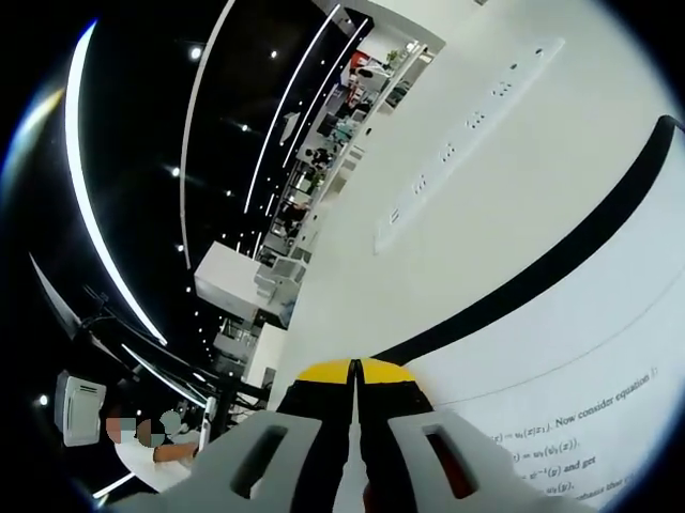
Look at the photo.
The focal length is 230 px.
So is point x=416, y=307 further from the camera than 30 centimetres, would you say? (Y/N) N
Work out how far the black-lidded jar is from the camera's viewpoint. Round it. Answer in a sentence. I can't answer that: there isn't a black-lidded jar in the photo.
From the camera, how far is the power strip? Round it. Answer in a sentence. The power strip sits about 13 centimetres away.
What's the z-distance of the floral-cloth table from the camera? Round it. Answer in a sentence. I can't see the floral-cloth table here.
